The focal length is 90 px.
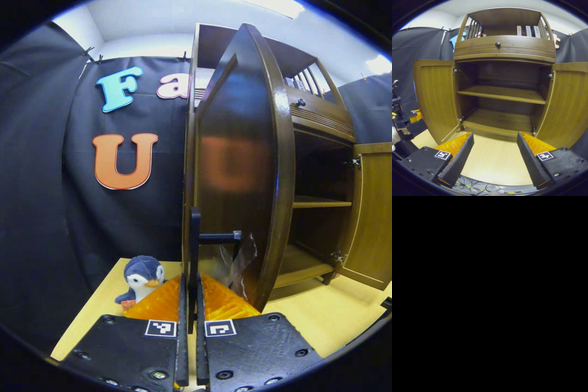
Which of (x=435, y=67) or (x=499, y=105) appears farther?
(x=499, y=105)

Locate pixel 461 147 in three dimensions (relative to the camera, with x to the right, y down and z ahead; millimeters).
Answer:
(-41, 76, 96)

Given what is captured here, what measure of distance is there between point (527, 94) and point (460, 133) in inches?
24.62

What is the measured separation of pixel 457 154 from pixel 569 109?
0.321 meters

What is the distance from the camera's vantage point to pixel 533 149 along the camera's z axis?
0.270 feet

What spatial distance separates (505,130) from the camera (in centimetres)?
56.9

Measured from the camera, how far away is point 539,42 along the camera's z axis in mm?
288

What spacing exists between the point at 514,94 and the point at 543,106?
0.643 ft

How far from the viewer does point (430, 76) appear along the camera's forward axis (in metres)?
0.342

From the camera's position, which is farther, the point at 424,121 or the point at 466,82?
the point at 466,82

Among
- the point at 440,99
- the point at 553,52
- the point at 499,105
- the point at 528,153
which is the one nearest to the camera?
the point at 528,153

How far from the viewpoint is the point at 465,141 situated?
114 mm

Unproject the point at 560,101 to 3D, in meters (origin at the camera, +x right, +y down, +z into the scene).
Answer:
(0.273, 0.012, 0.254)

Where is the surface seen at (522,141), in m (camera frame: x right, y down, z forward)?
(0.048, 0.075, 0.109)

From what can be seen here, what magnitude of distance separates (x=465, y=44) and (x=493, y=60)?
0.715 feet

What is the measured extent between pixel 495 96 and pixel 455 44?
0.454 metres

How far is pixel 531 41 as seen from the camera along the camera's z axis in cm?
30.2

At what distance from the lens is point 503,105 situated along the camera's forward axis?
0.836m

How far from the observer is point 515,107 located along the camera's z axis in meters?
0.808

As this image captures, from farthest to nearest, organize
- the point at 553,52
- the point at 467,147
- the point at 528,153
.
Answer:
the point at 553,52
the point at 467,147
the point at 528,153

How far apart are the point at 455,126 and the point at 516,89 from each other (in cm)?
56.4

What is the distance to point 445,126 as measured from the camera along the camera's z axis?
1.549 ft
